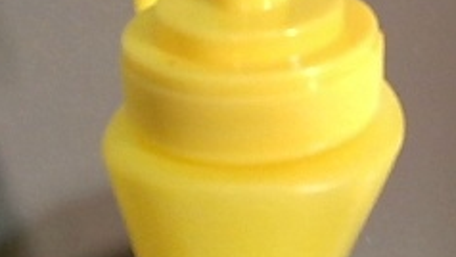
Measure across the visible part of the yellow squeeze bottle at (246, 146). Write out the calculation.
Actual size ≈ 3.8 cm
Edge pixels: (111, 123), (388, 171)
Size in pixels = √((388 - 111)² + (171 - 123)²) = 281 px
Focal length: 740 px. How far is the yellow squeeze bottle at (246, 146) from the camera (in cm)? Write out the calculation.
Distance = focal length · actual size / size in pixels = 740 · 3.8 / 281 = 10.0 cm
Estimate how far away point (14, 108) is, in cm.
24.9
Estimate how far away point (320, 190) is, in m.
0.094
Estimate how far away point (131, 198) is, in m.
0.096
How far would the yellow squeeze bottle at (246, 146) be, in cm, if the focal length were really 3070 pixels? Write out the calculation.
Distance = focal length · actual size / size in pixels = 3070 · 3.8 / 281 = 41.5 cm
